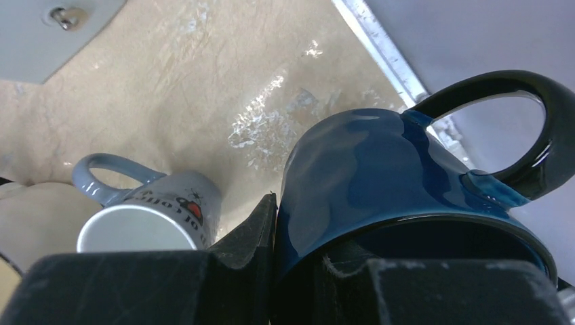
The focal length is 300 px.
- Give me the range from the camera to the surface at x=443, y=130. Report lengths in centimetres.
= 26.1
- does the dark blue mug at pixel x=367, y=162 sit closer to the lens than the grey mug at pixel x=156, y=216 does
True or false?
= true
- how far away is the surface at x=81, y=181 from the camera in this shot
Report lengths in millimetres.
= 165
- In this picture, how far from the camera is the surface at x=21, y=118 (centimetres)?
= 22.4
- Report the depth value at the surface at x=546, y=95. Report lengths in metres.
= 0.082
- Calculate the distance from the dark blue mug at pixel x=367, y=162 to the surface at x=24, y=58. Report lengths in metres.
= 0.221
